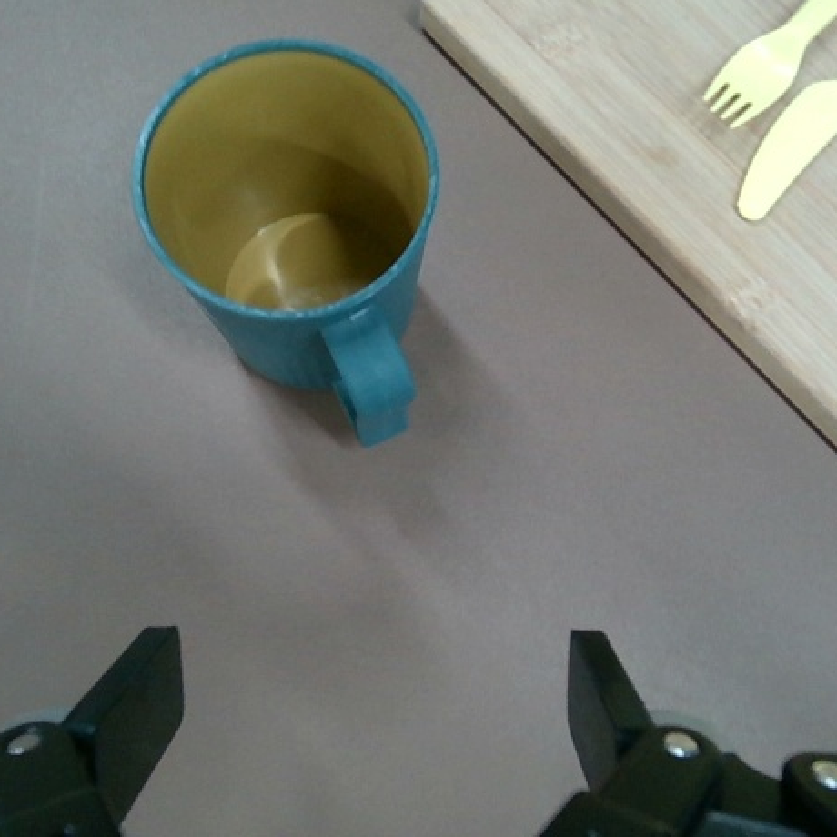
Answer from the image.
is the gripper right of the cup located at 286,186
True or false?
true

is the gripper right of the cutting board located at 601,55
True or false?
false

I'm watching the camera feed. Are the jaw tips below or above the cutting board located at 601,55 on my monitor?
below

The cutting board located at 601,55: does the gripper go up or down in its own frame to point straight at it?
up

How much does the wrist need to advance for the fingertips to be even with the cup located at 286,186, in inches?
roughly 4.4 in

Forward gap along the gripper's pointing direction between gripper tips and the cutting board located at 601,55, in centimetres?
roughly 14.8 cm

